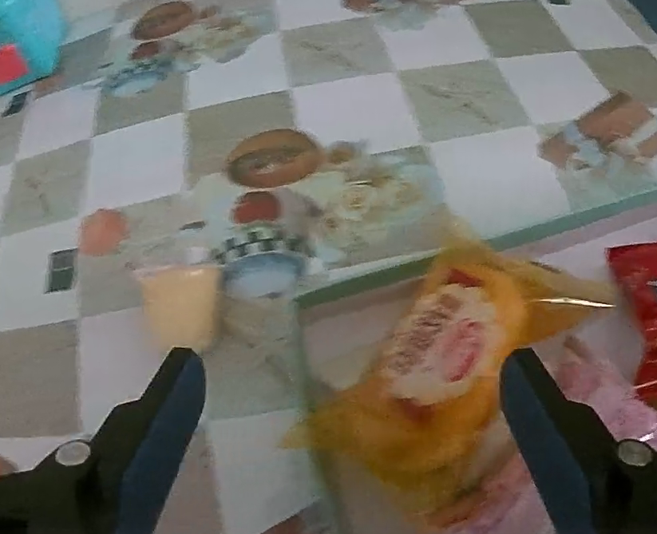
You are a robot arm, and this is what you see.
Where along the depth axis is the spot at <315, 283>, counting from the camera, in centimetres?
Close to 23.0 cm.
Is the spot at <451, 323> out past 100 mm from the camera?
yes
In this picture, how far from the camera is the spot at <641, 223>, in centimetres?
Roughly 22.2 cm.
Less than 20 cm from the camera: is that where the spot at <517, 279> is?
yes
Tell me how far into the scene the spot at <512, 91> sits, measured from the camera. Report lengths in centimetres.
Approximately 26.9 cm.
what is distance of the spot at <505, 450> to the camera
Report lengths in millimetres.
It's about 153 mm away.
